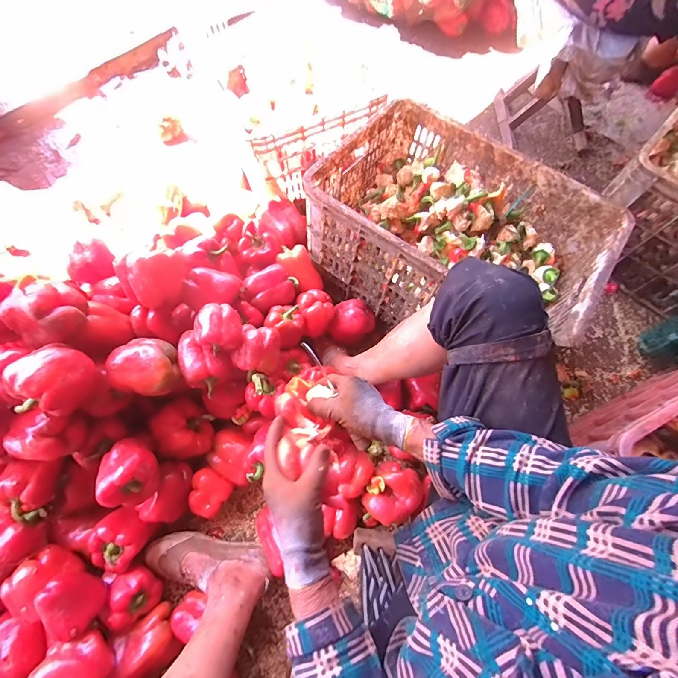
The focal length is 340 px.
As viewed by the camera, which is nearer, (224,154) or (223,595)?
(223,595)

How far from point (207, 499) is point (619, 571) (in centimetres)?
63.3

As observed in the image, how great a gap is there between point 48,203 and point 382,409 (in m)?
1.036

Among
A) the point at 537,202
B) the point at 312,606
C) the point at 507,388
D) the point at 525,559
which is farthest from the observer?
the point at 537,202

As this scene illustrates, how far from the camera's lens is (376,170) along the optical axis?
0.788 m

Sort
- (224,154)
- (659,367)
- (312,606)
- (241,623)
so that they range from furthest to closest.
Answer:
(224,154) > (659,367) > (241,623) > (312,606)

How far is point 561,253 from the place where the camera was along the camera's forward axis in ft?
2.486

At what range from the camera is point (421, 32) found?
124.1 centimetres

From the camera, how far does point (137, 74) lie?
3.976 feet

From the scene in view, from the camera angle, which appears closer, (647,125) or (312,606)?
(312,606)

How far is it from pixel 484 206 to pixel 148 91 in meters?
1.243

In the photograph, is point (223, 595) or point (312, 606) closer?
point (312, 606)

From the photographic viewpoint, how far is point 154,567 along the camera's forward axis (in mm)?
622

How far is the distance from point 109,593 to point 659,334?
1241mm

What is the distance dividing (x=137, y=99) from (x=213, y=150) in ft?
1.540

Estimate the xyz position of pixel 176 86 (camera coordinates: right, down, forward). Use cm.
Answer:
(-57.5, -89.2, 119.0)

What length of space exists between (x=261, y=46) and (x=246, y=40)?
43mm

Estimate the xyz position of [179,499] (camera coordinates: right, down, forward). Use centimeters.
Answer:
(-30.1, 30.2, 63.5)

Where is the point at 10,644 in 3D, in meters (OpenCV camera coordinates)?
(-0.526, 0.489, 0.541)

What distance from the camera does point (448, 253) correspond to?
71.8 centimetres

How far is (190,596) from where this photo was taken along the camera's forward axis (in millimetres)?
627

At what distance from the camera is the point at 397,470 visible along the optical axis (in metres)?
0.652

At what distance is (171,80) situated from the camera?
47.16 inches
